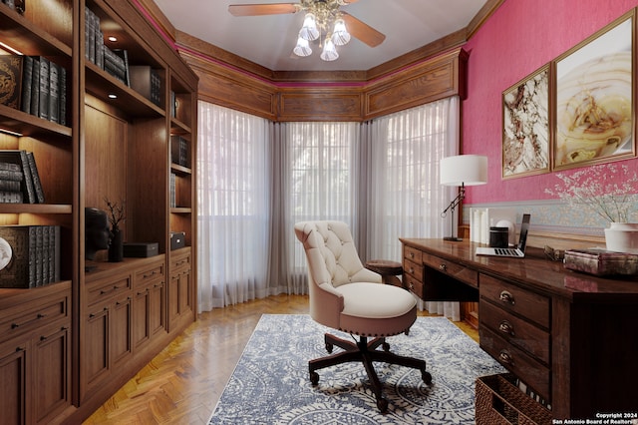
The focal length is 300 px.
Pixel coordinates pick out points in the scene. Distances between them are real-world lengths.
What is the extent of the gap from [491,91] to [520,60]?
41cm

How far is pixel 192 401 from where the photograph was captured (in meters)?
1.82

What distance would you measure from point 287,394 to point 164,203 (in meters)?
1.78

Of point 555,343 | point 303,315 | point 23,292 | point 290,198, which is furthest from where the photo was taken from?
point 290,198

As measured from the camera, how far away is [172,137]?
2939 millimetres

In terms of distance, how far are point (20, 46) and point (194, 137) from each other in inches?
64.4

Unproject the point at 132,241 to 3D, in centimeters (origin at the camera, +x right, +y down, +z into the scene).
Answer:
(-159, 25, 259)

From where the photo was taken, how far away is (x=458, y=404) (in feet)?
5.84

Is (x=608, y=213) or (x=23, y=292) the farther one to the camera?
(x=608, y=213)

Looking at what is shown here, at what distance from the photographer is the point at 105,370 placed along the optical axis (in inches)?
72.1

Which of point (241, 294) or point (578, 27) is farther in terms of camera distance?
point (241, 294)

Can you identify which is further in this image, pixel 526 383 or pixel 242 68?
pixel 242 68

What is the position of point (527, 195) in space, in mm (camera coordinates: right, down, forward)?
(1564, -131, 2283)

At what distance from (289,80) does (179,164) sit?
6.52 ft

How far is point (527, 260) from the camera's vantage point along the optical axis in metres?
1.53

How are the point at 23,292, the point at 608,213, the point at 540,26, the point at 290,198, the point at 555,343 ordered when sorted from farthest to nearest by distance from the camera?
the point at 290,198, the point at 540,26, the point at 608,213, the point at 23,292, the point at 555,343

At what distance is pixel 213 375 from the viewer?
211cm

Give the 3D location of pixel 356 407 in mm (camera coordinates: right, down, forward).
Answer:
(214, 1113, 1742)

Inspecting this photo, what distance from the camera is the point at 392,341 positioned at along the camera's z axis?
263 centimetres

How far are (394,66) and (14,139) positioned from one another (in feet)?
11.9

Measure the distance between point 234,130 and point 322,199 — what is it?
4.62ft

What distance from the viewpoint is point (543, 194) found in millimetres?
2117

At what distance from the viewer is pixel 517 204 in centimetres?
239
